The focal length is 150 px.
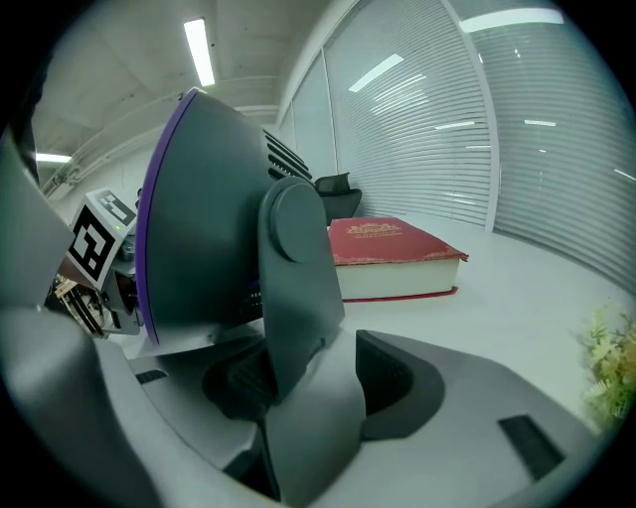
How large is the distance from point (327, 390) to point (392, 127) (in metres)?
1.016

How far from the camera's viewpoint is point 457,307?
12.9 centimetres

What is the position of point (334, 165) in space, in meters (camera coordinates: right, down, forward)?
(0.119, -0.828, 1.201)

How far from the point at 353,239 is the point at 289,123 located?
9.200ft

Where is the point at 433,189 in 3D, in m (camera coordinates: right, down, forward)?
(0.501, -0.310, 0.540)

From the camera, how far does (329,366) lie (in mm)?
99

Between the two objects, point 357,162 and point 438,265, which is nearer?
point 438,265

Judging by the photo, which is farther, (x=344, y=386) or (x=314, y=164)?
(x=314, y=164)

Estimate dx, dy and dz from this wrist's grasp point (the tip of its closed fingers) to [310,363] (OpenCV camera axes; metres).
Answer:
(-0.001, 0.029, -0.004)

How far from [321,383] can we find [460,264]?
0.280 m

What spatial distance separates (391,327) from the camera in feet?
0.410

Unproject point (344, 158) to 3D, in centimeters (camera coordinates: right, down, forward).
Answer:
(18.4, -79.3, 104.9)

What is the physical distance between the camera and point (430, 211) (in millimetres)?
587

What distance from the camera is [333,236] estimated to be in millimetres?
261

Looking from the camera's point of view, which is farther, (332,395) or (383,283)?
(383,283)

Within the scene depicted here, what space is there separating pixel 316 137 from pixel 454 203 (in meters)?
1.492

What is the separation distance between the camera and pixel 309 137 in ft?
4.841

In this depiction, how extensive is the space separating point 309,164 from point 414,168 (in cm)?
142.5

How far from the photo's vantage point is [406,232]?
233 mm

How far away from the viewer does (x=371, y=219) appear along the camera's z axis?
362mm

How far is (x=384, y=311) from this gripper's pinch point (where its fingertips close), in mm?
83

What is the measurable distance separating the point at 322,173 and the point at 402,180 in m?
0.994

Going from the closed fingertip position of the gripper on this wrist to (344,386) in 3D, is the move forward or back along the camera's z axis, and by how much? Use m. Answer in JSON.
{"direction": "back", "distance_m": 0.023}

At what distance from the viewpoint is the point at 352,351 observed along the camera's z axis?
4.29 inches

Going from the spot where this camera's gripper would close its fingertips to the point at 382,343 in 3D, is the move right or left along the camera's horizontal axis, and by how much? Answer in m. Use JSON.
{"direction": "right", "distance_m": 0.040}

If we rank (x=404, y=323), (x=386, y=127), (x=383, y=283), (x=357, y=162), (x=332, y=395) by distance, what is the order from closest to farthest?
(x=332, y=395), (x=404, y=323), (x=383, y=283), (x=386, y=127), (x=357, y=162)

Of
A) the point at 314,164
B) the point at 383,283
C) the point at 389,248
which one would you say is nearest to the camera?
the point at 383,283
